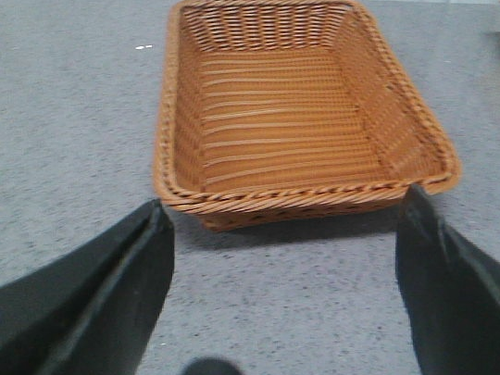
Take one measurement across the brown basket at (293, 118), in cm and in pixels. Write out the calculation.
Physical span ≈ 24.0 cm
Edge pixels: (159, 116), (425, 105)
Span in the image = √((425 − 159)² + (116 − 105)²) = 266 px
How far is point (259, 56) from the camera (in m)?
0.580
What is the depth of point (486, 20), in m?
0.740
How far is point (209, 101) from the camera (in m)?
0.498
